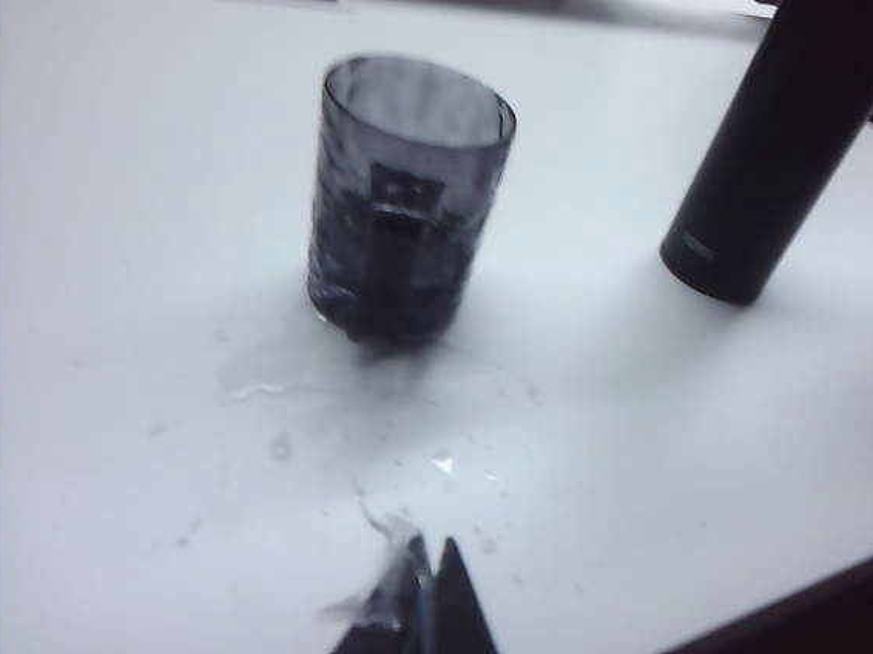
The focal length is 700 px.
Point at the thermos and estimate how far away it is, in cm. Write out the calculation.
Location: (801, 99)
Endpoints: (754, 56), (864, 123)
Span in the image = √((864 − 754)² + (123 − 56)²) = 129 px
Real span ≈ 6.3 cm
Distance from the camera = focal length × real span ÷ span in the image = 700 × 6.3 ÷ 129 = 34.2 cm
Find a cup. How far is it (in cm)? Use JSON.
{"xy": [409, 199], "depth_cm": 25.7}
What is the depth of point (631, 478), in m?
0.28
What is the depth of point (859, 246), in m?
0.51
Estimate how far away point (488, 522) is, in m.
0.25
